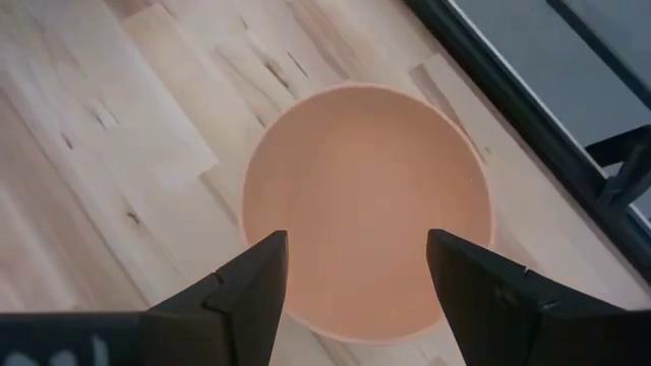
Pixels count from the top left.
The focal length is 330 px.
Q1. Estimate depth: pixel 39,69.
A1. Roughly 25.4 centimetres.

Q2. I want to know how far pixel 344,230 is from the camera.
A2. Roughly 25.4 centimetres.

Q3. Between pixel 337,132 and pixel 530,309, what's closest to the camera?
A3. Pixel 530,309.

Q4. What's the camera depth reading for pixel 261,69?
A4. Roughly 28.0 centimetres.

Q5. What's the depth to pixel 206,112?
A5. Roughly 26.5 centimetres.

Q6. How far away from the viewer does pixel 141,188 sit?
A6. Roughly 24.4 centimetres.

